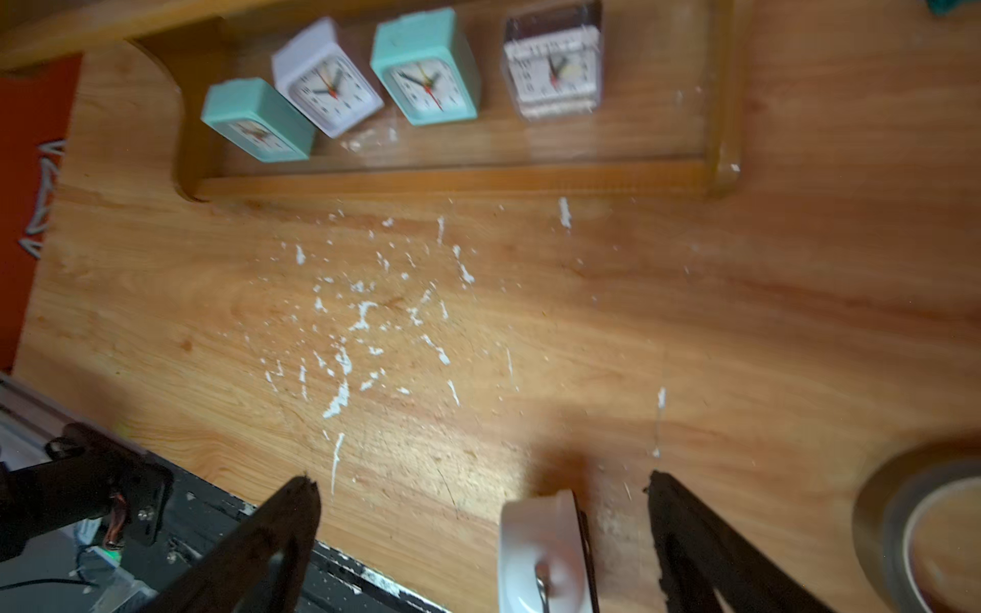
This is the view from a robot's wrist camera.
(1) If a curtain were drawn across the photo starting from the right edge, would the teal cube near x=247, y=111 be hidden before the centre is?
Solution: No
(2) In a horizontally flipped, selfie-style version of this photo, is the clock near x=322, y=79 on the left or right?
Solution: Right
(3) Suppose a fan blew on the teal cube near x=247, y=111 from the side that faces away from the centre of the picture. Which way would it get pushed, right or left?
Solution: Right
